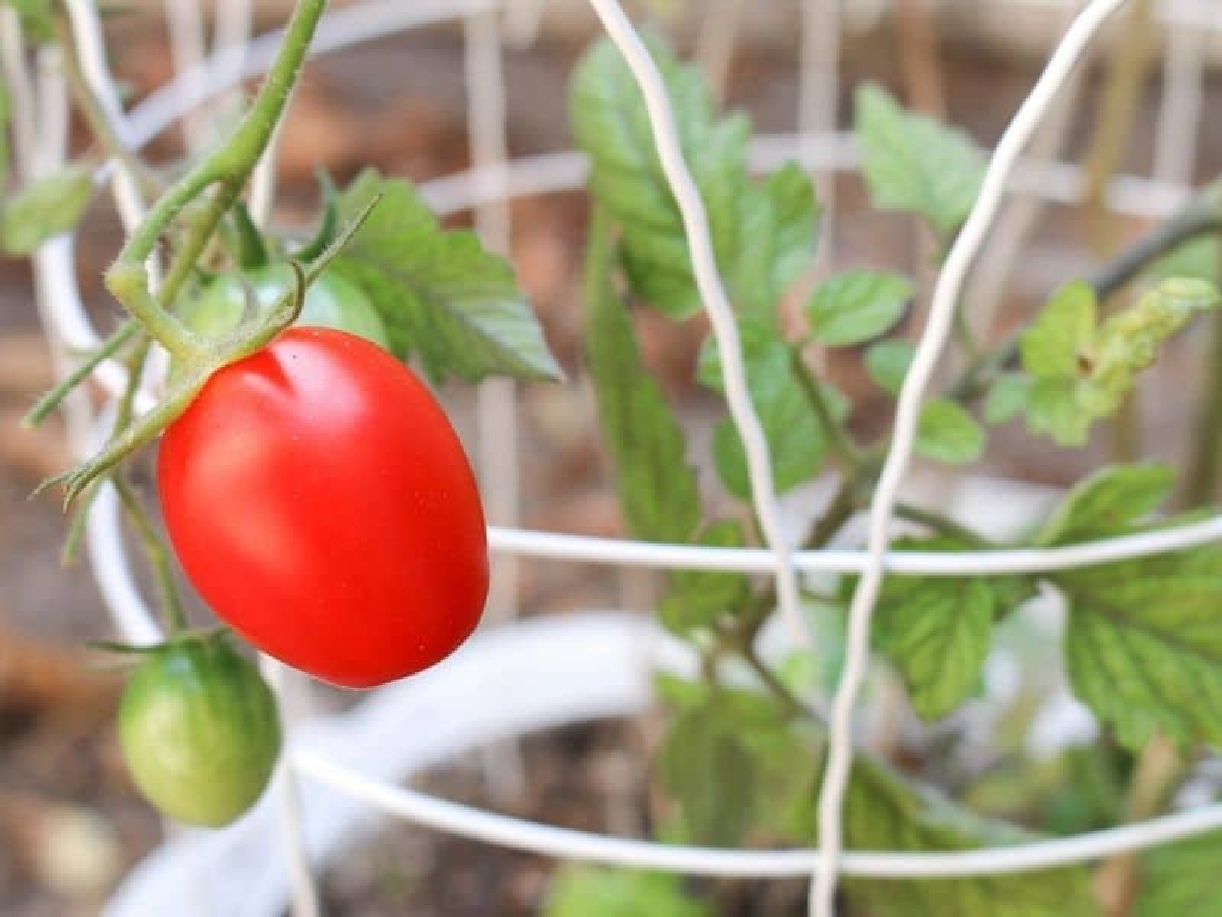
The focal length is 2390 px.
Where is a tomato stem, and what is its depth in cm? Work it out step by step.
Pixel: (153, 555)
Edges: (121, 473), (182, 630)
Size in the image = √((182 − 121)² + (630 − 473)²) = 168 px
True size ≈ 2.6 cm
Depth = focal length × true size ÷ size in the image = 2390 × 2.6 ÷ 168 = 37.0 cm
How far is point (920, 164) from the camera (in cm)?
44.2
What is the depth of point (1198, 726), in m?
0.41
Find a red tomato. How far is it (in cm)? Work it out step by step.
Pixel: (329, 508)
Edges: (234, 364), (429, 664)
Size in the image = √((429 − 234)² + (664 − 364)²) = 358 px
True size ≈ 4.6 cm
Depth = focal length × true size ÷ size in the image = 2390 × 4.6 ÷ 358 = 30.7 cm
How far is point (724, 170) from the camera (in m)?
0.42
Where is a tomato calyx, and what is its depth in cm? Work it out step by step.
Pixel: (196, 362)
Edges: (34, 491), (379, 197)
Size in the image = √((379 − 34)² + (491 − 197)²) = 453 px
True size ≈ 5.8 cm
Depth = focal length × true size ÷ size in the image = 2390 × 5.8 ÷ 453 = 30.6 cm
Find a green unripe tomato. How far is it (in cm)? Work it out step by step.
Pixel: (271, 288)
Edges: (188, 301), (376, 309)
Size in the image = √((376 − 188)² + (309 − 301)²) = 188 px
True size ≈ 2.8 cm
Depth = focal length × true size ÷ size in the image = 2390 × 2.8 ÷ 188 = 35.6 cm
